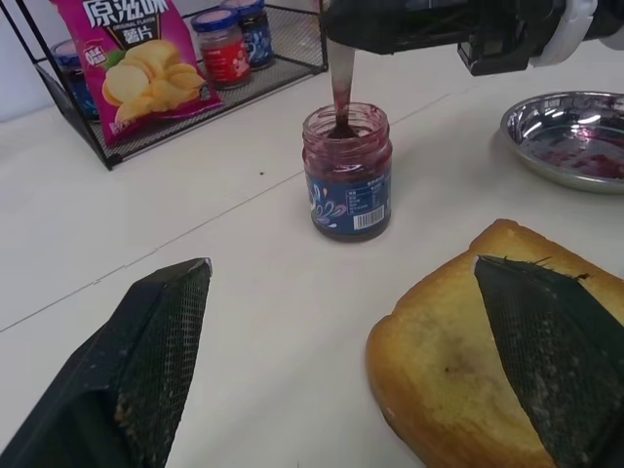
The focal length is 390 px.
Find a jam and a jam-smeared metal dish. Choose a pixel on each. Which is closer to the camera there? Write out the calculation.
Jam: pixel (348, 175), depth ≈ 23.1 cm
Jam-smeared metal dish: pixel (526, 108), depth ≈ 33.5 cm
Compare the depths: 23.1 < 33.5
Closer to the camera: jam
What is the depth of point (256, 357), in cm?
21.7
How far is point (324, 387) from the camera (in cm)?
20.0
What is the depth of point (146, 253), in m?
0.293
